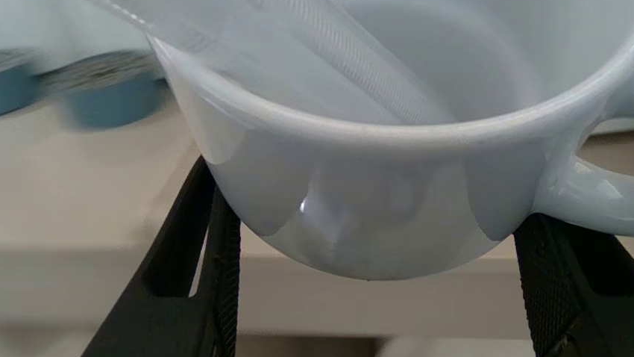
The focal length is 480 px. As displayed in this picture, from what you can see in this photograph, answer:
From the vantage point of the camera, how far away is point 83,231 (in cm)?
40.2

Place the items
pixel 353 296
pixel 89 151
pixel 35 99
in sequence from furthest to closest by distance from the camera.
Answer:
pixel 35 99
pixel 89 151
pixel 353 296

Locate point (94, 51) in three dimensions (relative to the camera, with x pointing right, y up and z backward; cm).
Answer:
(-29.4, 16.8, -65.4)

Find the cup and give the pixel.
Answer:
(382, 194)

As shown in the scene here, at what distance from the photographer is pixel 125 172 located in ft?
1.54

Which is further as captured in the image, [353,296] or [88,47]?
[88,47]

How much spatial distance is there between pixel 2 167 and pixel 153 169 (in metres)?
0.17

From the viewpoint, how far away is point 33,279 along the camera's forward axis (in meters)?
0.42

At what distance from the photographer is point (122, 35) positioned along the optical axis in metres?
0.61

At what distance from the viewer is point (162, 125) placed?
0.55m

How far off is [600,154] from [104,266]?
0.43m

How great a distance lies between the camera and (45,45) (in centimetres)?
68.0

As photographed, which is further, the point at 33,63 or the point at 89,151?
the point at 33,63

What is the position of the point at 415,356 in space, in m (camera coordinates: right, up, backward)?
(0.116, -0.208, -0.569)

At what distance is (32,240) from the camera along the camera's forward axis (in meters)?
0.40

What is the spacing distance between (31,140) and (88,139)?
0.07 metres

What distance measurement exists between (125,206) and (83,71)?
24.3 centimetres

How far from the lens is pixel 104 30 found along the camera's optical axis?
2.021ft
